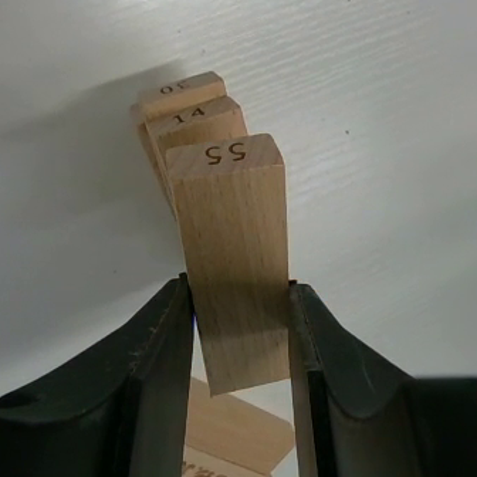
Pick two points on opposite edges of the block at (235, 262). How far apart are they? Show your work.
Real span: about 2.4 cm
Edges: (188, 272), (287, 253)
Span in pixels = sqrt((287 - 188)^2 + (272 - 253)^2) = 101 px
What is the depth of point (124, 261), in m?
0.220
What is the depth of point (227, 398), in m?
0.262
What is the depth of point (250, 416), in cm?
26.4
